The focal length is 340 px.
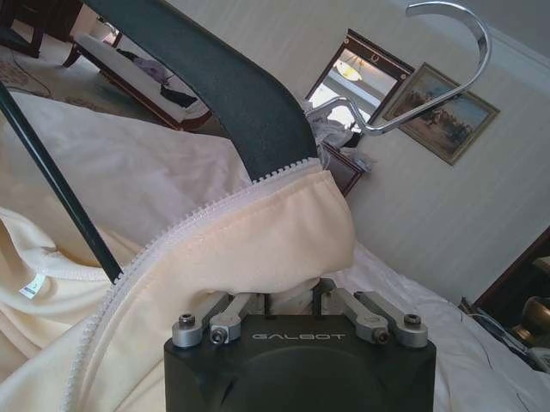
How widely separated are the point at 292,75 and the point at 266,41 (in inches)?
18.50

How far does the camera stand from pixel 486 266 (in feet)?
10.413

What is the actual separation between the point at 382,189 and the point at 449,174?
2.057 feet

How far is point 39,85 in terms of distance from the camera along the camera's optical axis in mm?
2589

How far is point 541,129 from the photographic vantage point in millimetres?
2956

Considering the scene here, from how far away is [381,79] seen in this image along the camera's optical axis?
326.1cm

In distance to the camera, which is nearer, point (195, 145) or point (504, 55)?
point (195, 145)

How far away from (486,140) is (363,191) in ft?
3.954

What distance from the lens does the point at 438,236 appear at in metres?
3.279

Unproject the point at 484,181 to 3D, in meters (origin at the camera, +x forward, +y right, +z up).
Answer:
(3.122, 1.997, 0.245)

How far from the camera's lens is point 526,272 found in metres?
2.977

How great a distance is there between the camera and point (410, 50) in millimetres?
3204

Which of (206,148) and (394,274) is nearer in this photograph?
(206,148)

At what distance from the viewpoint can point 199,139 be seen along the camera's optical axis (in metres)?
1.283

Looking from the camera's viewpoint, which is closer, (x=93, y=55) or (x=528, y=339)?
(x=528, y=339)

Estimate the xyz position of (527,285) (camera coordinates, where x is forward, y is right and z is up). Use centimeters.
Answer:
(296.8, 228.6, -69.5)

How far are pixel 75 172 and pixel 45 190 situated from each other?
0.099 metres

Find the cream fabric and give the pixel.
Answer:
(292, 296)
